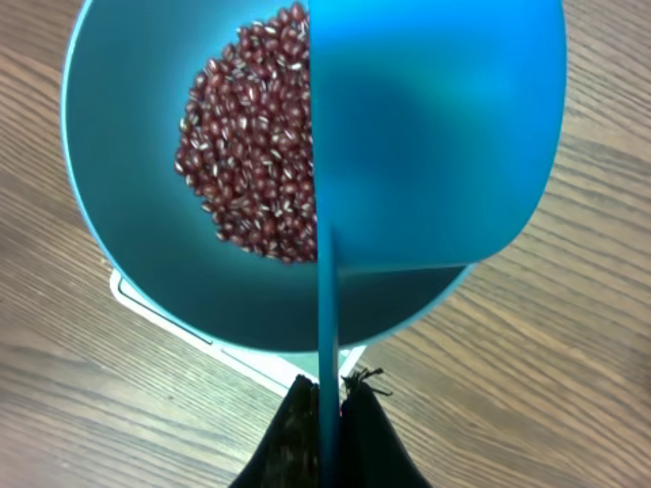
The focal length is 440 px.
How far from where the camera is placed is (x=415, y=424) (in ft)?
0.917

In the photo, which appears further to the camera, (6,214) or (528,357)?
(6,214)

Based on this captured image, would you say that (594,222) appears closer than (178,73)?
No

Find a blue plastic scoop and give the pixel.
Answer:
[436,136]

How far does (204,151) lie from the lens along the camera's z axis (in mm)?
210

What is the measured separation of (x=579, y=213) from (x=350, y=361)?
0.515ft

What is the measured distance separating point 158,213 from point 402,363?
0.553 feet

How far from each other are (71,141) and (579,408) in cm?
30.4

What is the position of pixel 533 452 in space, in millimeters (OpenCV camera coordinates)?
(132, 132, 272)

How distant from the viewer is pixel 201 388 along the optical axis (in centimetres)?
29.3

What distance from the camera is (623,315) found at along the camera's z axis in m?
0.251

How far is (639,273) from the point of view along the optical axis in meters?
0.245

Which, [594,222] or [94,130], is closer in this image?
[94,130]

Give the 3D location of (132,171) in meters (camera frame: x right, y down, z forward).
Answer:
(-0.083, -0.031, 0.193)

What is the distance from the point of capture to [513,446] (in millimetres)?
273

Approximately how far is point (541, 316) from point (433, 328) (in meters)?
0.065

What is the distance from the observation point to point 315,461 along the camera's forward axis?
0.061 meters

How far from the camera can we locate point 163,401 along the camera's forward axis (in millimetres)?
299
